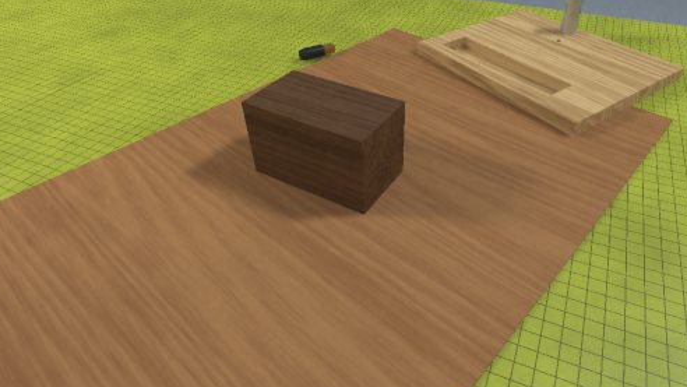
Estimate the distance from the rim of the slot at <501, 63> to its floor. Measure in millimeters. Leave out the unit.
11
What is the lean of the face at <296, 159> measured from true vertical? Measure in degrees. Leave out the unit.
0
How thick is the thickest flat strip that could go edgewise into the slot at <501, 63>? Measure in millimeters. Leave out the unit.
30
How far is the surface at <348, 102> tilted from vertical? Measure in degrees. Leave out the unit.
90
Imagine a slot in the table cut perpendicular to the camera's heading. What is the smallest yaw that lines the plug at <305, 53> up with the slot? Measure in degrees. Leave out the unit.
27
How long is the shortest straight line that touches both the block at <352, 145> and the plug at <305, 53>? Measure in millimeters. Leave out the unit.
128
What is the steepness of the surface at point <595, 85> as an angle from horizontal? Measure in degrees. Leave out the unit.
0
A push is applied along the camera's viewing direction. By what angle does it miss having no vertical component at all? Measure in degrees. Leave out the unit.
41
